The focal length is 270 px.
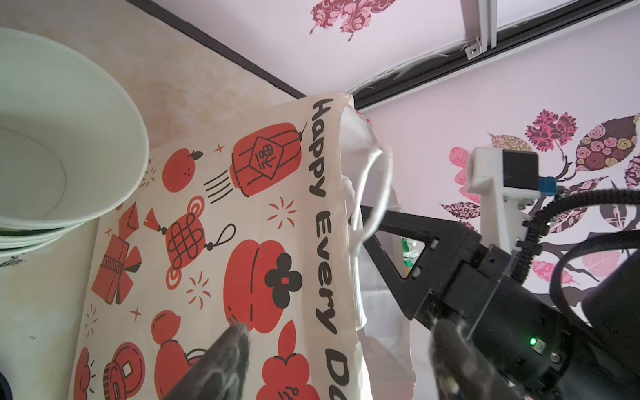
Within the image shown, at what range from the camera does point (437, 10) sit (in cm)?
51.2

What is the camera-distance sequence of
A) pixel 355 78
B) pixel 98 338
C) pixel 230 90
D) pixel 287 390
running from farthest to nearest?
pixel 355 78, pixel 230 90, pixel 98 338, pixel 287 390

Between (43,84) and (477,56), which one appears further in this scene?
(477,56)

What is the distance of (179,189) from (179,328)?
0.095 m

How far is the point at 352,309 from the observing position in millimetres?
132

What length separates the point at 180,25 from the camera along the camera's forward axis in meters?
0.427

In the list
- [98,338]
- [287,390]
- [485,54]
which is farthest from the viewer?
[485,54]

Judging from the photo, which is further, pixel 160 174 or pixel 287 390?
pixel 160 174

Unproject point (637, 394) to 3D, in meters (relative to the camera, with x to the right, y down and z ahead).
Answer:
(0.174, 0.100, 0.144)

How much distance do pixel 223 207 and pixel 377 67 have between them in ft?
2.025

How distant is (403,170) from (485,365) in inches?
26.39

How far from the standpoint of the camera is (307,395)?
136 millimetres

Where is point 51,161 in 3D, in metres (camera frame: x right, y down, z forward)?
(-0.184, -0.025, 0.201)

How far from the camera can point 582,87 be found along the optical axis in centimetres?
51.0

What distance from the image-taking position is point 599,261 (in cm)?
49.4

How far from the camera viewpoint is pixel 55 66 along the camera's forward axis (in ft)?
0.492

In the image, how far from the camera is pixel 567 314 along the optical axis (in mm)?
174

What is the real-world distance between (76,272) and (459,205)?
2.178 ft

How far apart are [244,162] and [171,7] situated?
0.375m

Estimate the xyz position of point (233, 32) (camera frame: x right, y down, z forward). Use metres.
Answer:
(-0.155, -0.284, 0.491)

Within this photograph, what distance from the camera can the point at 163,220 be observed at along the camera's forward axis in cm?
22.7

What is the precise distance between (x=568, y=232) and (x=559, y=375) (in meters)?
0.513
